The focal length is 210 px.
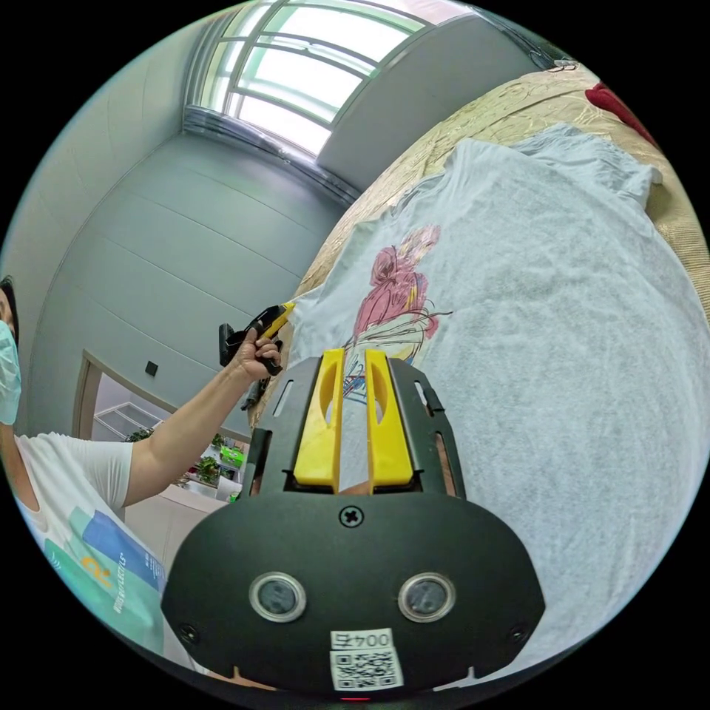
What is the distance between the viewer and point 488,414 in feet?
0.348

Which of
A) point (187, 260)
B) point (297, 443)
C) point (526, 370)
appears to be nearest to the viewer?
point (297, 443)

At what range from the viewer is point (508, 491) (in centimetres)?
7.7

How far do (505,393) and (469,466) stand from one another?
0.155ft

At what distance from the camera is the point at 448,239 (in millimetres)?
207

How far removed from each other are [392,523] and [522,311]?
14.2 cm

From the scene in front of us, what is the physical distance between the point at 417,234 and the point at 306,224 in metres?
2.004

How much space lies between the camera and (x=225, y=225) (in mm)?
1388

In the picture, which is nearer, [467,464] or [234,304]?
[467,464]

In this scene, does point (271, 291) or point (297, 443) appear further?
point (271, 291)

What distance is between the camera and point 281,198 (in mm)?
1626

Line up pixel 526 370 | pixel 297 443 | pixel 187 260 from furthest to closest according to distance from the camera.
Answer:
pixel 187 260 → pixel 526 370 → pixel 297 443

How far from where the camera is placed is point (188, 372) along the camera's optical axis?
1.332 m

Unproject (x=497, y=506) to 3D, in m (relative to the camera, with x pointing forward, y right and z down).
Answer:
(0.077, 0.073, 0.075)

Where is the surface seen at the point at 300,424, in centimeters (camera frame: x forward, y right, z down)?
(7.6, -2.2, 2.5)

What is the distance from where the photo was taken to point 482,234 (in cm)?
16.4

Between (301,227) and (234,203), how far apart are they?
0.704 meters

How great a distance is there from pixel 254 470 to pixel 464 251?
0.239 m

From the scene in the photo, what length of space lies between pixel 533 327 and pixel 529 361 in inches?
0.93

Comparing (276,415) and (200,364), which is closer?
(276,415)

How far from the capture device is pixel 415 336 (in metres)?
0.189

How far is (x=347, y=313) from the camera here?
34.7 cm

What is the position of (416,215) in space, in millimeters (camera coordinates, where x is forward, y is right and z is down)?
(302, 104, -252)
